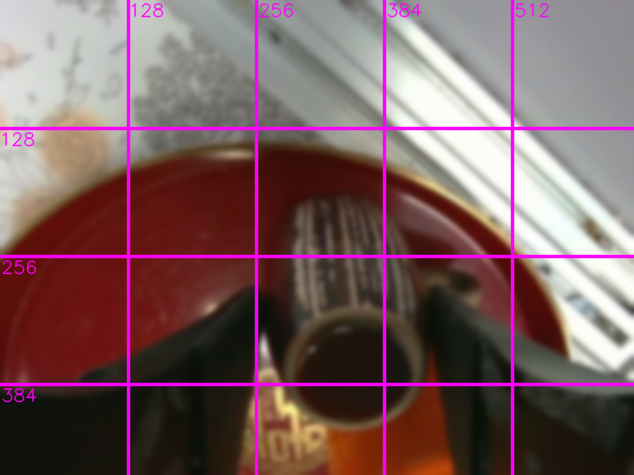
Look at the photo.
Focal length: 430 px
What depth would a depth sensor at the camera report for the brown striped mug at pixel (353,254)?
13.0 cm.
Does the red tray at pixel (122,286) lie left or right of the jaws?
Left.
